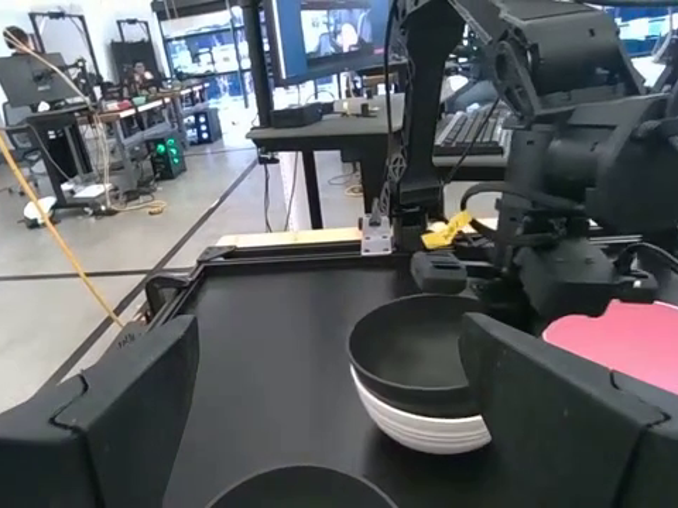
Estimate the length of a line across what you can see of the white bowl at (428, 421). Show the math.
Real size ≈ 10.0 cm
Opposite edges: (360, 398), (482, 447)
Apparent size = √((482 - 360)² + (447 - 398)²) = 131 px
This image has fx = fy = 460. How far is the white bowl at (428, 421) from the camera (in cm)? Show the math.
Depth = focal length · real size / apparent size = 460 · 10.0 / 131 = 35.1 cm
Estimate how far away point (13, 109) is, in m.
4.022
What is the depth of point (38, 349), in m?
2.250
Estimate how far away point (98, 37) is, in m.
4.967
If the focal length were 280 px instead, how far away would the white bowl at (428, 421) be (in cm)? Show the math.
Depth = focal length · real size / apparent size = 280 · 10.0 / 131 = 21.4 cm
